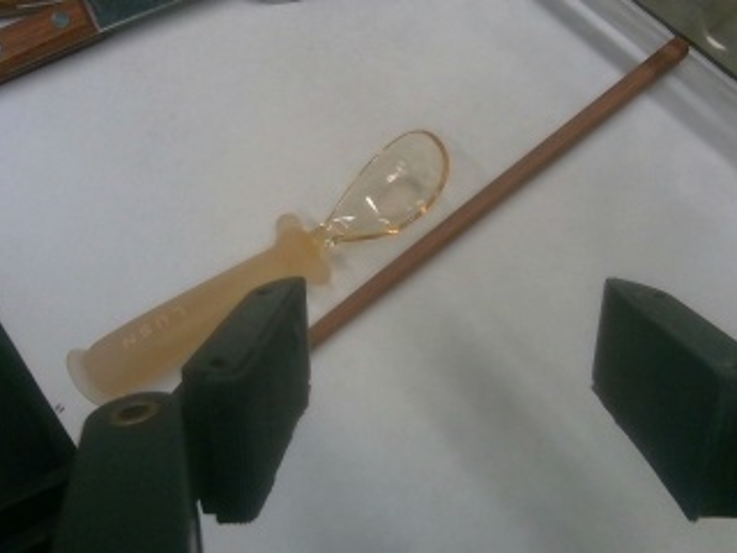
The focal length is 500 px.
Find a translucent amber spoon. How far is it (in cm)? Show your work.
Location: (141, 351)
Opposite edges: (84, 392), (446, 154)
Size in pixels = sqrt((446 - 84)^2 + (392 - 154)^2) = 433 px
Real size ≈ 13.4 cm
Distance = focal length * real size / size in pixels = 500 * 13.4 / 433 = 15.5 cm
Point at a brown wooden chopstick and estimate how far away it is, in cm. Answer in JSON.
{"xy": [664, 61], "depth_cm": 17.4}
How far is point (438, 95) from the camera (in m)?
0.18
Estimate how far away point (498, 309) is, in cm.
15.8
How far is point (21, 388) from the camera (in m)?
0.17
